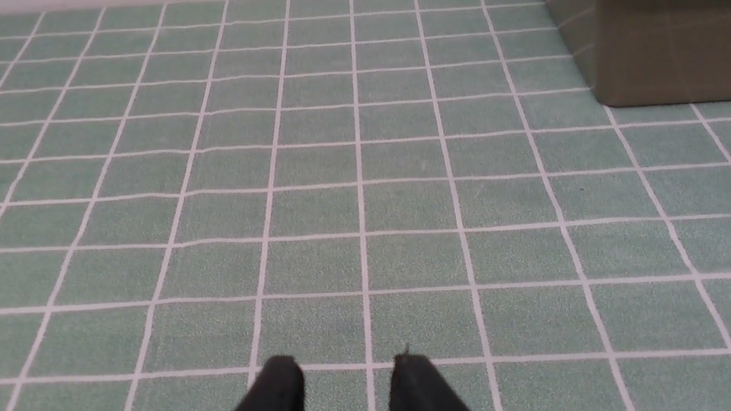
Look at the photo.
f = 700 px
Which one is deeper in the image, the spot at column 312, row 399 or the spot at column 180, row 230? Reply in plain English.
The spot at column 180, row 230, it's more distant.
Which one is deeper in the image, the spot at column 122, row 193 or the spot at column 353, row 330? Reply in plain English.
The spot at column 122, row 193, it's more distant.
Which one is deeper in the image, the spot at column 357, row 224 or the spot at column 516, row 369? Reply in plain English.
The spot at column 357, row 224, it's more distant.
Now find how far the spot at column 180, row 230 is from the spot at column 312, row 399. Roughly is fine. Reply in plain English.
Close to 122 mm.
